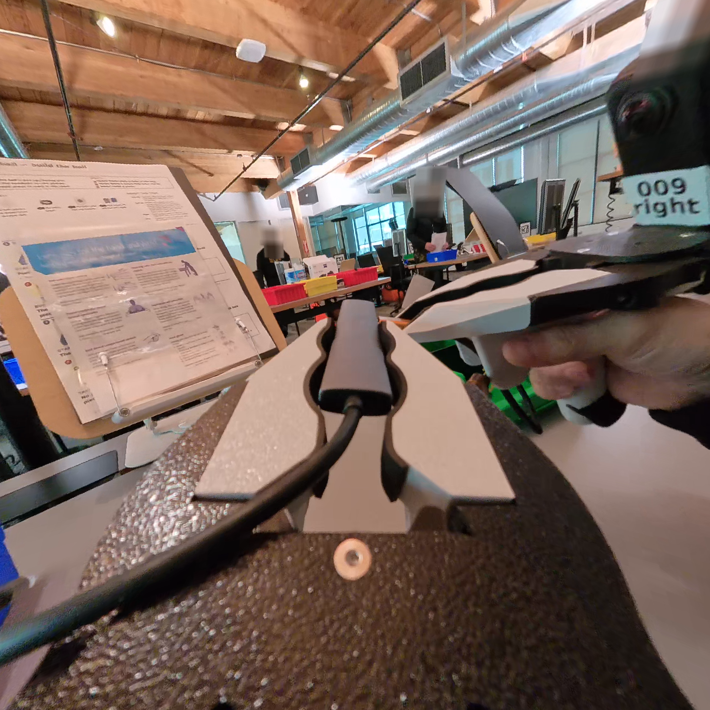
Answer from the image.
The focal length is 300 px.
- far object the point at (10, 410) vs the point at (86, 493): The point at (10, 410)
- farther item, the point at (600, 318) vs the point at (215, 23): The point at (215, 23)
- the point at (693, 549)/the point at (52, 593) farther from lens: The point at (52, 593)
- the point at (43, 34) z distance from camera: 279 cm
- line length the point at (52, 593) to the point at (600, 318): 49 cm
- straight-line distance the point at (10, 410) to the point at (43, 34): 437 cm
